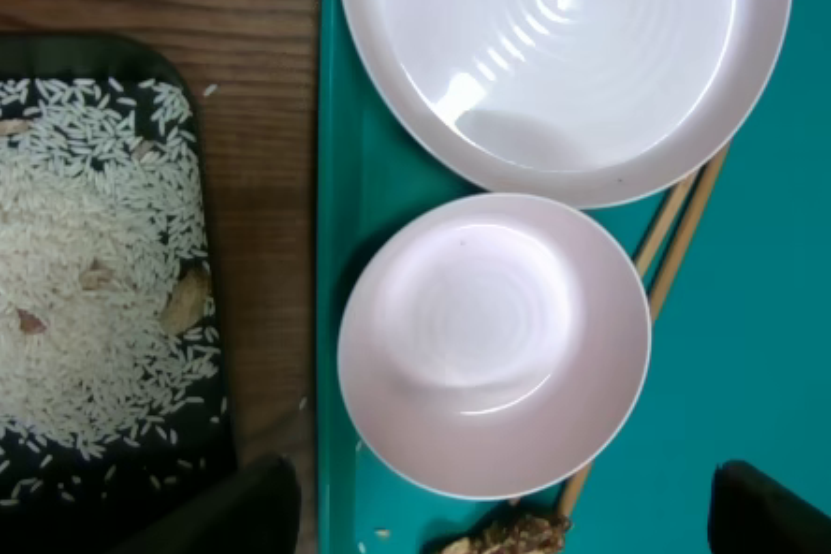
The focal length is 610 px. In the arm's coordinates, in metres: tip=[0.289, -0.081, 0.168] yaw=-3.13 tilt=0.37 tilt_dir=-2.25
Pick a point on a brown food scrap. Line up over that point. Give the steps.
Brown food scrap: pixel (182, 313)
Where the gripper would land: (409, 286)
Gap right in the picture ≈ -0.089 m
Gap up in the picture ≈ -0.009 m
Picture right, in the arm's axes = (cos(yaw), sin(yaw)) = (cos(-3.13), sin(-3.13)) = (-1.000, -0.012)
Picture up, in the arm's axes = (-sin(yaw), cos(yaw)) = (0.012, -1.000)
Move = gap right * picture right + gap up * picture up = -0.089 * (-1.000, -0.012) + (-0.009) * (0.012, -1.000) = (0.089, 0.010) m
Goal = tip + move = (0.289, -0.081) + (0.089, 0.010) = (0.378, -0.071) m
Length of the move = sqrt(0.089^2 + 0.010^2) = 0.090 m
Lined up to begin with (within 0.02 m)? 0.090 >= 0.02, so no
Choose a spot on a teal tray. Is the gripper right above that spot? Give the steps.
Teal tray: pixel (794, 313)
Where the gripper would land: (409, 286)
Gap right in the picture ≈ 0.197 m
Gap up in the picture ≈ -0.024 m
Picture right, in the arm's axes = (cos(yaw), sin(yaw)) = (cos(-3.13), sin(-3.13)) = (-1.000, -0.012)
Picture up, in the arm's axes = (-sin(yaw), cos(yaw)) = (0.012, -1.000)
Move = gap right * picture right + gap up * picture up = 0.197 * (-1.000, -0.012) + (-0.024) * (0.012, -1.000) = (-0.197, 0.022) m
Goal = tip + move = (0.289, -0.081) + (-0.197, 0.022) = (0.092, -0.059) m
Length of the move = sqrt((-0.197)^2 + 0.022^2) = 0.198 m
Lined up (within 0.02 m)? 0.198 >= 0.02, so no
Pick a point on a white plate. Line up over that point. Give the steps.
White plate: pixel (569, 49)
Where the gripper would land: (409, 286)
Gap right in the picture ≈ 0.069 m
Gap up in the picture ≈ 0.098 m
Picture right, in the arm's axes = (cos(yaw), sin(yaw)) = (cos(-3.13), sin(-3.13)) = (-1.000, -0.012)
Picture up, in the arm's axes = (-sin(yaw), cos(yaw)) = (0.012, -1.000)
Move = gap right * picture right + gap up * picture up = 0.069 * (-1.000, -0.012) + 0.098 * (0.012, -1.000) = (-0.068, -0.099) m
Goal = tip + move = (0.289, -0.081) + (-0.068, -0.099) = (0.221, -0.180) m
Length of the move = sqrt((-0.068)^2 + (-0.099)^2) = 0.120 m
Lined up to begin with (within 0.02 m)? 0.120 >= 0.02, so no
